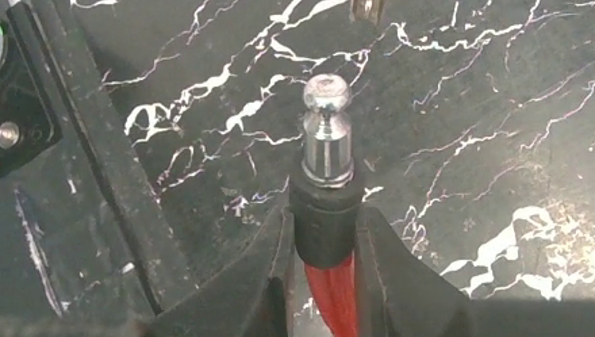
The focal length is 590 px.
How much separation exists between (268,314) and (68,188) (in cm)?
39.8

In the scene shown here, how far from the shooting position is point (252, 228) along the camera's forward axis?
0.391 m

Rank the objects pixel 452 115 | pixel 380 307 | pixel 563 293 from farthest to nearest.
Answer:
pixel 452 115, pixel 563 293, pixel 380 307

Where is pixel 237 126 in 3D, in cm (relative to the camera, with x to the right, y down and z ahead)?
(-4.0, -2.9, 40.5)

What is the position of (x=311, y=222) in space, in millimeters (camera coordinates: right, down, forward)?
(3, 12, 130)

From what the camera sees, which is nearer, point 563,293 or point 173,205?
point 563,293

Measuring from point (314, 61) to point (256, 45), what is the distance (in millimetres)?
45

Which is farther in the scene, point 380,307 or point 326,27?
point 326,27

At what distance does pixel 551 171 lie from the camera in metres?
0.338

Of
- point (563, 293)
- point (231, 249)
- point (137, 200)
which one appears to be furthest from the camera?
point (137, 200)

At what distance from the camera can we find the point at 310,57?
396mm

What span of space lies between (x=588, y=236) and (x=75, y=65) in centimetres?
38.1

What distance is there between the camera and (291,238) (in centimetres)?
11.9

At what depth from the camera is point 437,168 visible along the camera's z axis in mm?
359

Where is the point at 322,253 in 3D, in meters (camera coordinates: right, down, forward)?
(0.006, 0.020, 0.137)

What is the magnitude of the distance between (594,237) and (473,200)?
7.0 centimetres

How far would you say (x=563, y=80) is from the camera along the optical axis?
1.125ft

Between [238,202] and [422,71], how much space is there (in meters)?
0.149

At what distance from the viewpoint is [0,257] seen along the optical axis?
0.447 m

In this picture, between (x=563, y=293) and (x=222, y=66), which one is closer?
(x=563, y=293)

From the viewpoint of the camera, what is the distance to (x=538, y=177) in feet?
1.114

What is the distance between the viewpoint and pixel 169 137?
0.420 metres

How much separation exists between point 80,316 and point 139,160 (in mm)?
115
